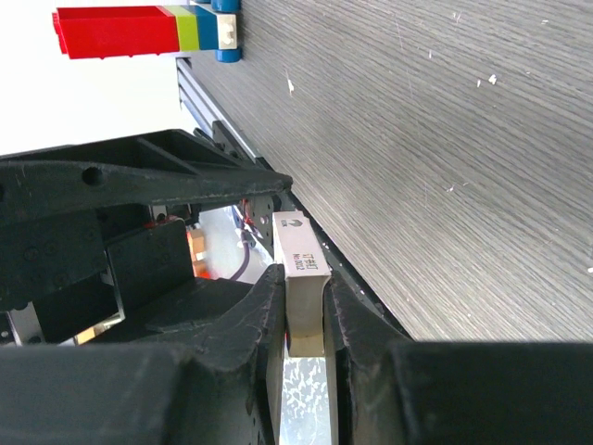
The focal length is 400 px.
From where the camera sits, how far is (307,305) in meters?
0.123

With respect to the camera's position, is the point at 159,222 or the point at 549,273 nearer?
the point at 549,273

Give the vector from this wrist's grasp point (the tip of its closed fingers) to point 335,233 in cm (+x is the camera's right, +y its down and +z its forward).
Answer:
(3.0, -1.1, 19.1)

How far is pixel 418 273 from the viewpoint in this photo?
0.256 meters

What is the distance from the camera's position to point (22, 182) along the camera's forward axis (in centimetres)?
15.0

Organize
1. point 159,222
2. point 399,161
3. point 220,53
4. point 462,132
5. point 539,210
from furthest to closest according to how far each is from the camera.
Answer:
point 220,53
point 399,161
point 159,222
point 462,132
point 539,210

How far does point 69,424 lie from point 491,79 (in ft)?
0.643

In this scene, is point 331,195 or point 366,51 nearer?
point 366,51

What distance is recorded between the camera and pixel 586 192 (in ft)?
0.495

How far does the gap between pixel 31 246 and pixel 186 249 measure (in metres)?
0.082

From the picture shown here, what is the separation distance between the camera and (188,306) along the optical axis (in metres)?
0.205

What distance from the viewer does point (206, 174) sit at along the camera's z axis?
0.591 feet

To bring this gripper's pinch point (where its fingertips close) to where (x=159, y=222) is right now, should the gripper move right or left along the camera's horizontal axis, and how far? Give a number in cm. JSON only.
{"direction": "left", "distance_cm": 7.9}

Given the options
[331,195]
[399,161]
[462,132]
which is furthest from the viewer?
[331,195]

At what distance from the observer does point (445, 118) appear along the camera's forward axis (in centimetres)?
20.6

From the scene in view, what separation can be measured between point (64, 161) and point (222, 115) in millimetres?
400

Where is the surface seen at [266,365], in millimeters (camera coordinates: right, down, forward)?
(-5, 25, 70)

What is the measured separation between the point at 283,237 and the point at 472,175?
109 millimetres

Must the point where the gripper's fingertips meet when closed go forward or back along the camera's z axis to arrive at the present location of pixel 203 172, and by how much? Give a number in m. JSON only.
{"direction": "forward", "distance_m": 0.037}

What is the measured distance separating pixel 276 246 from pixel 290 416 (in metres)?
0.508

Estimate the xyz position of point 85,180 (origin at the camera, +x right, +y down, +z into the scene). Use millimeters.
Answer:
(-85, -17, 166)

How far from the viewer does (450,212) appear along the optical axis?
21.8cm

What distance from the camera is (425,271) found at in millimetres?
247

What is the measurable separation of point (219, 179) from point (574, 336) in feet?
0.557

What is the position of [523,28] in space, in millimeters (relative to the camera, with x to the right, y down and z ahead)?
(92, -79, 158)

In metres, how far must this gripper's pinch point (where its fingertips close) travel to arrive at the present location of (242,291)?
0.077
